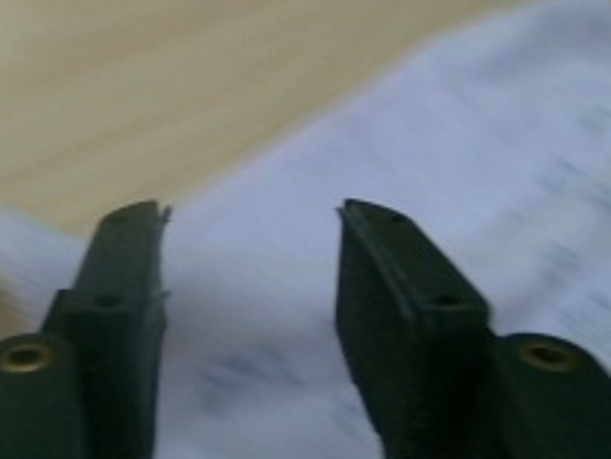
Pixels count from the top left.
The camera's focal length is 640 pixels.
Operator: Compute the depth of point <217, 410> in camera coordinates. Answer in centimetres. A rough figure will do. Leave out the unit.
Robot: 17
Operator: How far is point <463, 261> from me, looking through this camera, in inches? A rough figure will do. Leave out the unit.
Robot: 9
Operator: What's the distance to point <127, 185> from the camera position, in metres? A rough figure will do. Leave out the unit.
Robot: 0.20
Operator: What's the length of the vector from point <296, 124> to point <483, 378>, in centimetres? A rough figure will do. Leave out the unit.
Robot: 18
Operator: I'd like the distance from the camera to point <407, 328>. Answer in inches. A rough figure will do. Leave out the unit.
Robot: 3
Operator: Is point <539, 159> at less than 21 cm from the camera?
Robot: no
